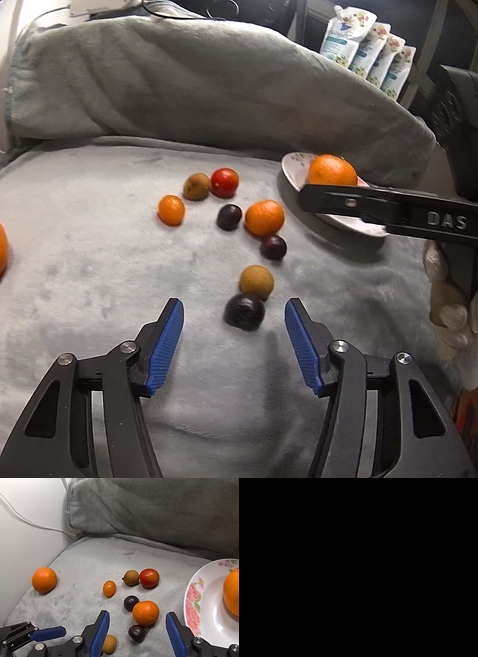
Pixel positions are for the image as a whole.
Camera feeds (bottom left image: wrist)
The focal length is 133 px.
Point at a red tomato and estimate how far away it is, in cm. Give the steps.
Pixel: (149, 578)
Endpoints: (139, 579), (159, 579)
Size in the image = 159 - 139 = 20 px
Real size: about 3.3 cm
Depth = focal length * real size / size in the image = 133 * 3.3 / 20 = 21.9 cm
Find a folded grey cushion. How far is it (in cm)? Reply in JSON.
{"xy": [178, 498], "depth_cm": 17.6}
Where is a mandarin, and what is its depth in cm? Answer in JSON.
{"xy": [146, 612], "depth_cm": 16.4}
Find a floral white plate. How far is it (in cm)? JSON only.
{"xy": [211, 623], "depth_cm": 15.3}
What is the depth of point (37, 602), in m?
0.270
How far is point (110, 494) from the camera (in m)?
0.253
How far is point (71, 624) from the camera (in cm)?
21.0
